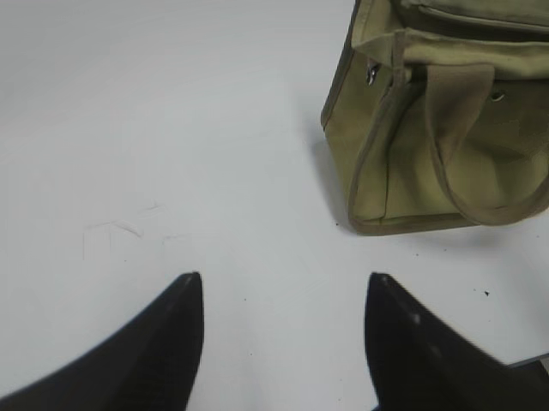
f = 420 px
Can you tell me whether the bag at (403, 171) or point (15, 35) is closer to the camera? bag at (403, 171)
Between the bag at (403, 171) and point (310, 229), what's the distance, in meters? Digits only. 0.097
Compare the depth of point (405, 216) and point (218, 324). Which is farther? point (405, 216)
